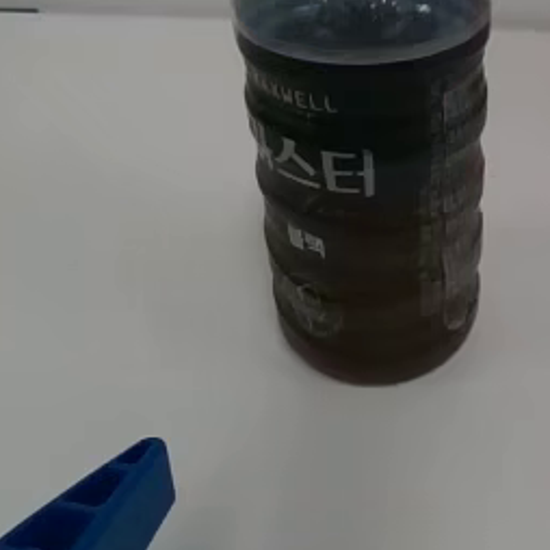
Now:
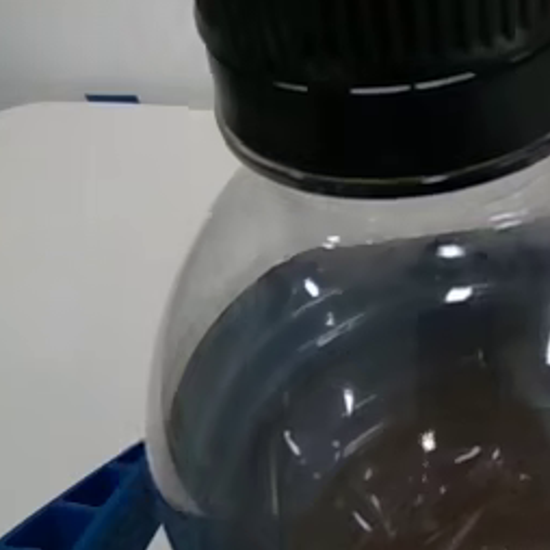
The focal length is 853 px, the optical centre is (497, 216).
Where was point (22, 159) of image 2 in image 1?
out of view
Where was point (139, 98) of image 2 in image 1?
[40, 12]
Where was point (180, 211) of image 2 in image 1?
[98, 82]
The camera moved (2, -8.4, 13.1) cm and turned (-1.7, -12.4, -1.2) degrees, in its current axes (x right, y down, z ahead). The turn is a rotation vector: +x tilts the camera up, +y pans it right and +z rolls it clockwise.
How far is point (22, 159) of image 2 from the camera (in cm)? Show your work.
Same point in image 1: out of view, so can't triangulate
Depth by eye ≈ 37.8 cm
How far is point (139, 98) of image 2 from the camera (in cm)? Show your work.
Same point in image 1: (40, 12)
Lens distortion: small
Without the rotation = (40, 12) rotated by (1.7, 12.4, 1.2) degrees = (258, -4)
Shift in x = 258 − 139 = 119 px
Pixels from centre = 258 − 497 = -239 px
Depth = (focal length × move right − pixels from centre × move ahead) ÷ shift = (853 × 2 − (-239) × 13.1) ÷ 119 = (1706 − (-3130.9)) ÷ 119 = 4836.9 ÷ 119 = 40.6 cm
